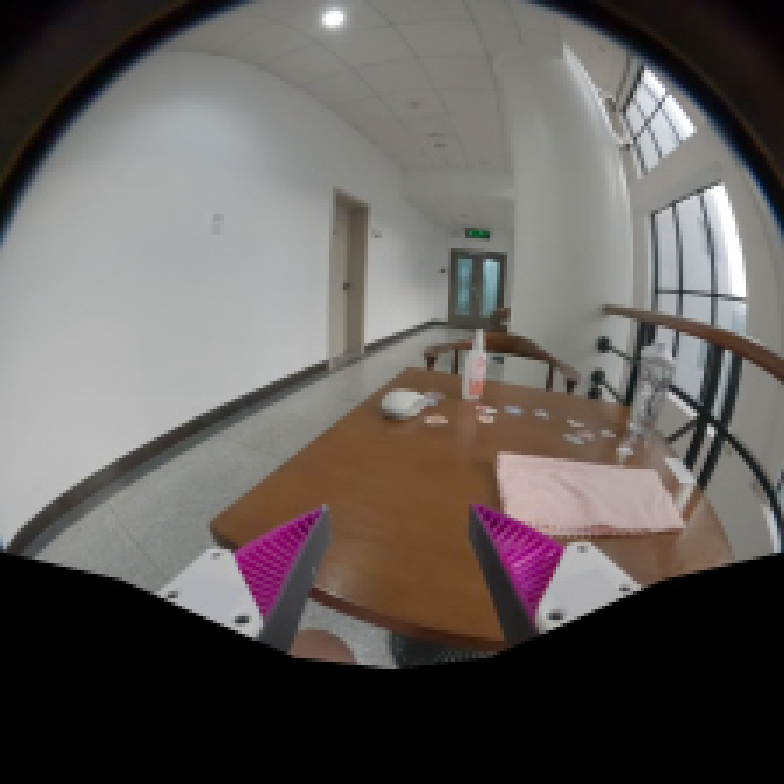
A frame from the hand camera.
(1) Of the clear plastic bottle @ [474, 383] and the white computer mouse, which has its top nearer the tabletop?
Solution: The white computer mouse.
